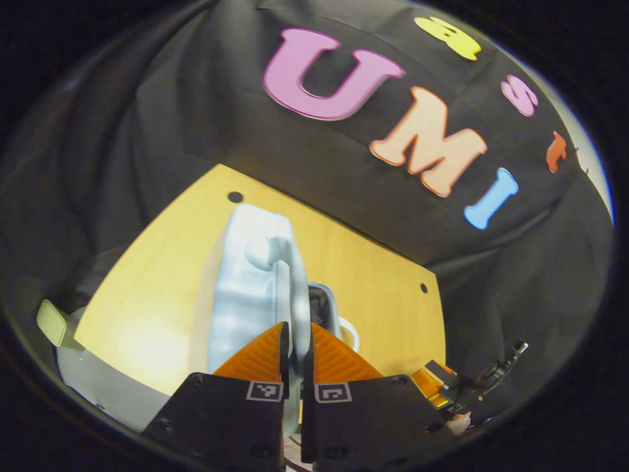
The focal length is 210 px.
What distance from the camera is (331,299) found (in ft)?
1.51

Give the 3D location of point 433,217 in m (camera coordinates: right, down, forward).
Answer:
(0.430, -0.077, 0.668)

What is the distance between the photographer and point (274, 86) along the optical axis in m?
0.42

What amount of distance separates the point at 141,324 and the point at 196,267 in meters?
0.20

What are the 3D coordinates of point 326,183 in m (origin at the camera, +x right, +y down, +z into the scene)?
(0.041, -0.194, 0.669)

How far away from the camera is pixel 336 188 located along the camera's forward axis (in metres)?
0.67

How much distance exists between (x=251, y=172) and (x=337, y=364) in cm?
73.1

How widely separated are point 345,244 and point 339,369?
0.65 m

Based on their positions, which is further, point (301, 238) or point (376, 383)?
point (301, 238)

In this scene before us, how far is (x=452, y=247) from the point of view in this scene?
75.8 cm

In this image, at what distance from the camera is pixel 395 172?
573 millimetres

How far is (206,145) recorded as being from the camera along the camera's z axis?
61.8 centimetres

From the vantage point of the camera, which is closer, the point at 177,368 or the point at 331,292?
the point at 177,368

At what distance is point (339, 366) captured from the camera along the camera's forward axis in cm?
8.6

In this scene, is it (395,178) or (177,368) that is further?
(395,178)

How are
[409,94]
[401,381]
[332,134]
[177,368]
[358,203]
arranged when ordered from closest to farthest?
[401,381] < [177,368] < [409,94] < [332,134] < [358,203]

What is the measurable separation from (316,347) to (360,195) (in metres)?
0.63

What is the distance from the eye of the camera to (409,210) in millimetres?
673

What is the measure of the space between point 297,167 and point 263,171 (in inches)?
4.98

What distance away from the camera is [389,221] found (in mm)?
730

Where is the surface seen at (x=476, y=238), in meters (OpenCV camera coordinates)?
(0.690, 0.011, 0.699)

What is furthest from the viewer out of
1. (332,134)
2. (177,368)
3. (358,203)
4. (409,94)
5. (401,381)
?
(358,203)

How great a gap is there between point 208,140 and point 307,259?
1.901 feet
